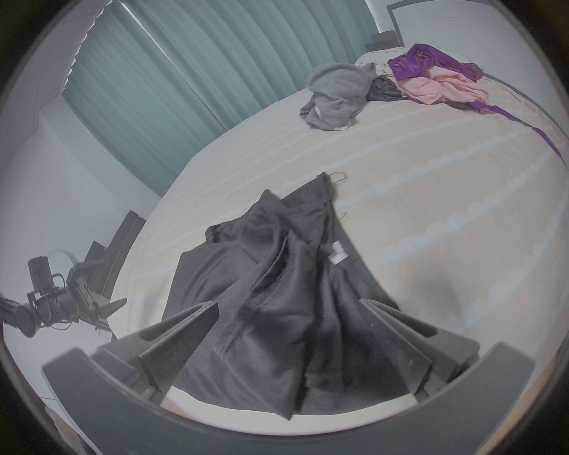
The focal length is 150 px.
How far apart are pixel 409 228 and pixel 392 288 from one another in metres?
0.058

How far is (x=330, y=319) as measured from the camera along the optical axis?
0.101 metres

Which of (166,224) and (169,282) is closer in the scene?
(169,282)

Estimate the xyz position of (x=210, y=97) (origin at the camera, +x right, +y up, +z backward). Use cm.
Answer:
(-68.4, 119.7, -106.3)

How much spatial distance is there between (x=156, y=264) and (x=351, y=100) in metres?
0.630

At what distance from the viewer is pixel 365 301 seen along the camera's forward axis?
8.0 centimetres

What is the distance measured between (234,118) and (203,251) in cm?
153.8

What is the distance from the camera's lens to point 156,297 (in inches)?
9.89

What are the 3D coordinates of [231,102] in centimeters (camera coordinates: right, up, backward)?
(-48.2, 114.6, -112.6)

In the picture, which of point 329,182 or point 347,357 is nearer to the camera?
point 347,357

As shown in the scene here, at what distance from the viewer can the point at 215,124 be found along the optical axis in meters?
1.279

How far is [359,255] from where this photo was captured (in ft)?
0.426

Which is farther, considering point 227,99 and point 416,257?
point 227,99

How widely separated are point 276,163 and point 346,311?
0.284 meters

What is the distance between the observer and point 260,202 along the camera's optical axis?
211mm

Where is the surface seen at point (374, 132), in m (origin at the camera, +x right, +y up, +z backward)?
(0.155, 0.163, -0.216)

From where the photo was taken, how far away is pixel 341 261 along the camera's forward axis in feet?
0.432

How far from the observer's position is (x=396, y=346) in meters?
0.048

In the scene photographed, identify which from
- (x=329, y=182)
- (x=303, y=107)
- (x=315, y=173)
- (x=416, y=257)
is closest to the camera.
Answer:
(x=416, y=257)

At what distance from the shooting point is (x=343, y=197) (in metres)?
0.175

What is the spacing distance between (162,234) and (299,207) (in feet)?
1.642

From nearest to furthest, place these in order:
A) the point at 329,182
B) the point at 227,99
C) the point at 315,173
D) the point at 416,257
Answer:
1. the point at 416,257
2. the point at 329,182
3. the point at 315,173
4. the point at 227,99

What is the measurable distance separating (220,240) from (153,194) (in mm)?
2615
